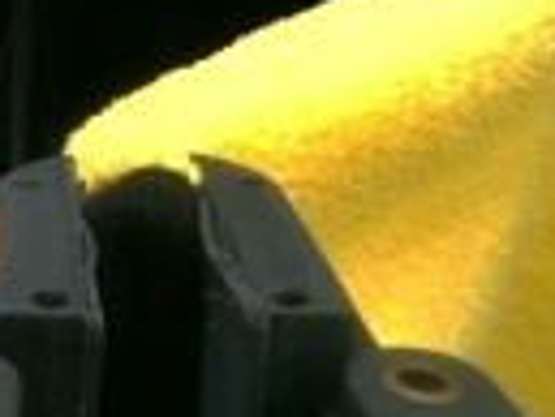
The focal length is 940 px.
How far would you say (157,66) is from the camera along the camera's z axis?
5.025 feet

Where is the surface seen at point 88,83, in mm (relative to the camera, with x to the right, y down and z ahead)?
(-311, -207, 1524)

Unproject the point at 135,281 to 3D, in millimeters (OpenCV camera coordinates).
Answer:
(-14, 7, 90)

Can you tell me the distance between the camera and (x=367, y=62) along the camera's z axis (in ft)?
0.431

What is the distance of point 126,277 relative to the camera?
0.296 feet

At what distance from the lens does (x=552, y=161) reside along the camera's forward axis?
0.177 metres

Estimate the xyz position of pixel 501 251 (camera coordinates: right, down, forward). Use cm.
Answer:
(3.4, 0.7, 16.4)

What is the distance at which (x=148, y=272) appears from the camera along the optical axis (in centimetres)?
9.0

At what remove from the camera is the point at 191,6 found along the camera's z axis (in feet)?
4.916

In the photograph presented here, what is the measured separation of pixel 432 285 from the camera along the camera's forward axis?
150mm

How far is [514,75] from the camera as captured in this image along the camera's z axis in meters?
0.158

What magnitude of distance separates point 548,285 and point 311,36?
71mm

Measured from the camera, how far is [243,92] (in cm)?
11.6
